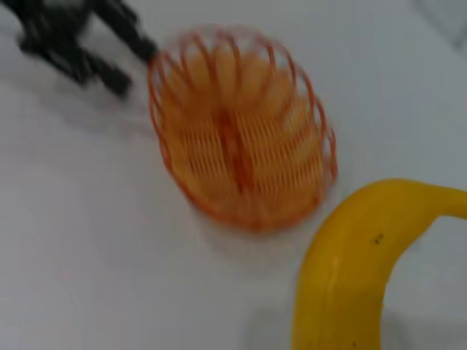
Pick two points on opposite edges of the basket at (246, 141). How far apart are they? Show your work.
Physical size ≈ 14.1 cm
Edge pixels: (163, 159), (316, 97)
Apparent size = √((316 - 163)² + (159 - 97)²) = 165 px
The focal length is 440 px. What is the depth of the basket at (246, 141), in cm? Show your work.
Depth = focal length · physical size / apparent size = 440 · 14.1 / 165 = 37.6 cm
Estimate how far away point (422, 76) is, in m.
0.424
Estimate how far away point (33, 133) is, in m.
0.335
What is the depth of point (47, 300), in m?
0.272
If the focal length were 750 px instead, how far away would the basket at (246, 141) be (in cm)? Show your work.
Depth = focal length · physical size / apparent size = 750 · 14.1 / 165 = 64.1 cm
